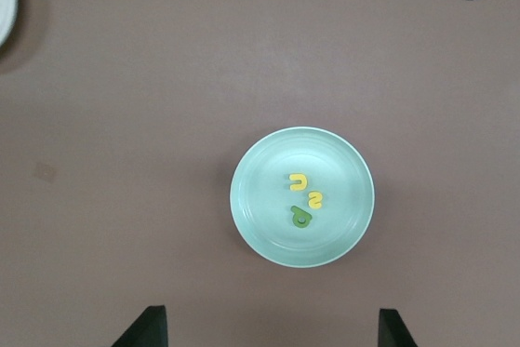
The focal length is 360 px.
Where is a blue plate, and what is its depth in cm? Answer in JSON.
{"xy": [302, 192], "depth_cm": 51.3}
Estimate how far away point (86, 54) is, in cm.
48.1
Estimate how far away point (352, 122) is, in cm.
50.3
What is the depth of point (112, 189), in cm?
51.4
